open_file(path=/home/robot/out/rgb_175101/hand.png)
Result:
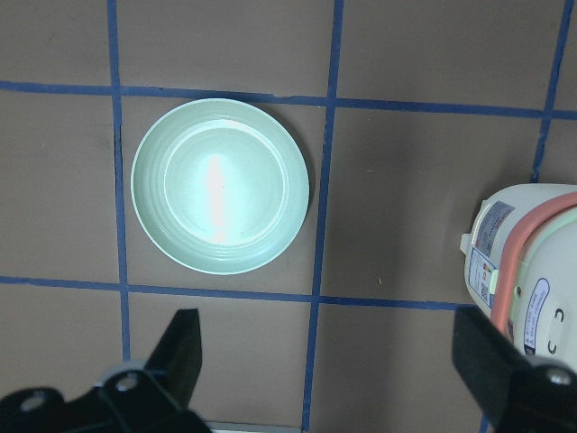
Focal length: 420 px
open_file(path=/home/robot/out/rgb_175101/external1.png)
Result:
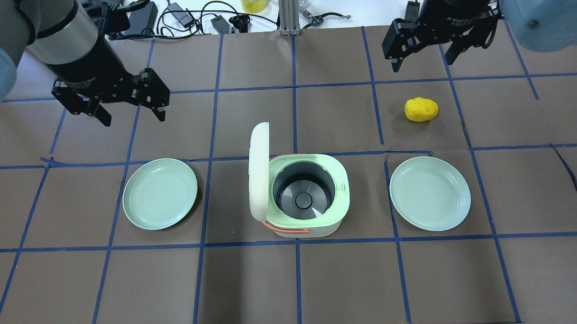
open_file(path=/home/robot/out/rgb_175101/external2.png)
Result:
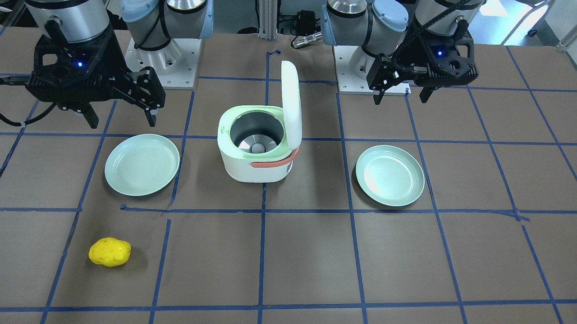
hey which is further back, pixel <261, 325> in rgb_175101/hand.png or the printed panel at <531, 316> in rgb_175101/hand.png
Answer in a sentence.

As for pixel <261, 325> in rgb_175101/hand.png and the printed panel at <531, 316> in rgb_175101/hand.png, the farther away is pixel <261, 325> in rgb_175101/hand.png.

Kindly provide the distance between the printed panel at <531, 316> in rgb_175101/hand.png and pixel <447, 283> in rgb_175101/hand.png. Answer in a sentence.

The estimated distance from pixel <447, 283> in rgb_175101/hand.png to the printed panel at <531, 316> in rgb_175101/hand.png is 17.6 cm.

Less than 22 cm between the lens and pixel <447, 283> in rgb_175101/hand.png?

no

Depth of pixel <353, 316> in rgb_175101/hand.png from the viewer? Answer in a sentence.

From where the picture was taken, pixel <353, 316> in rgb_175101/hand.png is about 51.5 cm away.

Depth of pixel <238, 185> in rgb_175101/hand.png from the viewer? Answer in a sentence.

Looking through the camera, pixel <238, 185> in rgb_175101/hand.png is about 48.6 cm away.

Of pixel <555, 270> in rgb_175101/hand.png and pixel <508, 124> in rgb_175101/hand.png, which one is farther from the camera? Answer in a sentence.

Comparing pixel <508, 124> in rgb_175101/hand.png with pixel <555, 270> in rgb_175101/hand.png, the object at greater depth is pixel <508, 124> in rgb_175101/hand.png.

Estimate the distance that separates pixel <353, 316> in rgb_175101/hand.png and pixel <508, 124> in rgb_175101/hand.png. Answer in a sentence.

The direct distance between pixel <353, 316> in rgb_175101/hand.png and pixel <508, 124> in rgb_175101/hand.png works out to 28.7 cm.

